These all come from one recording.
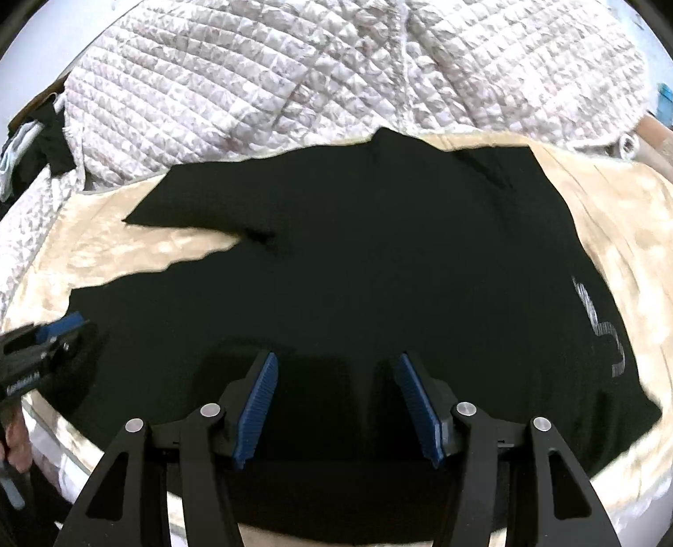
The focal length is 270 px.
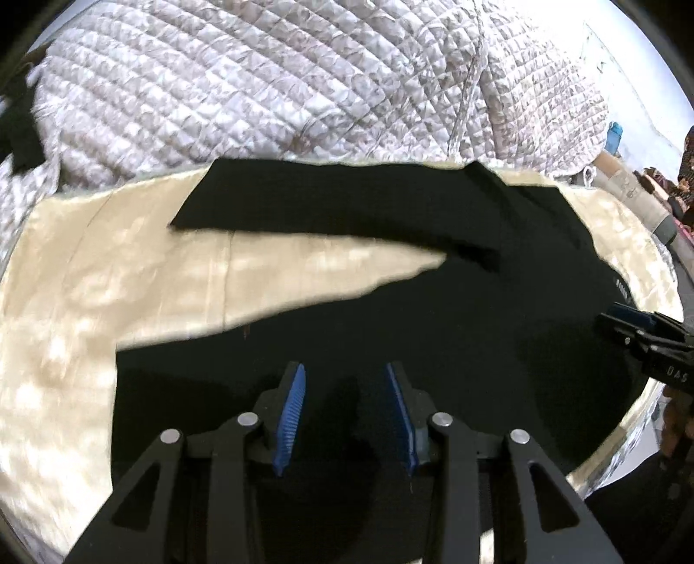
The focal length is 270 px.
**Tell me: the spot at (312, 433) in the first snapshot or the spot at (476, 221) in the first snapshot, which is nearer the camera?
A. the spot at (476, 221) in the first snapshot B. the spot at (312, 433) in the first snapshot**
B

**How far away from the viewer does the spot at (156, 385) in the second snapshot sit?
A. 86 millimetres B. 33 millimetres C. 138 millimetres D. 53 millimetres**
C

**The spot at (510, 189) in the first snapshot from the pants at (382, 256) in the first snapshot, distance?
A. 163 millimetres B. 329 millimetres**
A

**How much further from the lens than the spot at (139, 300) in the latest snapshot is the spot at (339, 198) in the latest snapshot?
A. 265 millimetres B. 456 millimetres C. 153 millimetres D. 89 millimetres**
D

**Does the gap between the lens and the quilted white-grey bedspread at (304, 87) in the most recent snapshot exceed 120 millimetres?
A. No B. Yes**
B

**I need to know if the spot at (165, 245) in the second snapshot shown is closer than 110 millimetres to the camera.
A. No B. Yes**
A

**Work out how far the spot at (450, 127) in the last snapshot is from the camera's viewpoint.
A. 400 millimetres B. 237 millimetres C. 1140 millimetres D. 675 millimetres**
A

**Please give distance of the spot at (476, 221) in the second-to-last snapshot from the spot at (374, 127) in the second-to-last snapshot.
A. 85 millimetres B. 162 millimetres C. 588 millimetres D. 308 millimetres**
D

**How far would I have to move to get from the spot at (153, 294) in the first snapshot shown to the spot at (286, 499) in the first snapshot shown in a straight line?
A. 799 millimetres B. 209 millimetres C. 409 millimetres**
B

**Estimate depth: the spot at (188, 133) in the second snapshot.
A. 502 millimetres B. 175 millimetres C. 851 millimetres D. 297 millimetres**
D

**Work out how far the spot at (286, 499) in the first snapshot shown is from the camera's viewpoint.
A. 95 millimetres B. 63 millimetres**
A

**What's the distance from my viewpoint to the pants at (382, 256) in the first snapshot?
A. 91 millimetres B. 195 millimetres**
B

